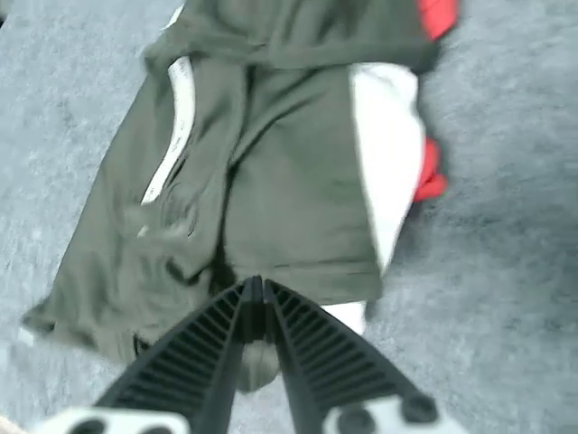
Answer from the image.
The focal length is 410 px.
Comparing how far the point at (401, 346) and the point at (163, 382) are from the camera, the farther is the point at (401, 346).
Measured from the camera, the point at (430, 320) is 20.3 centimetres away.
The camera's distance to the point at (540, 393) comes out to 19.5 centimetres.
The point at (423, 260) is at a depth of 20.5 centimetres.
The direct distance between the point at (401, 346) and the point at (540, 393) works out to 6.7 centimetres.
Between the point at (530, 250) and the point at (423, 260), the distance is 5.0 centimetres.
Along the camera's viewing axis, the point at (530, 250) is 19.9 centimetres out.
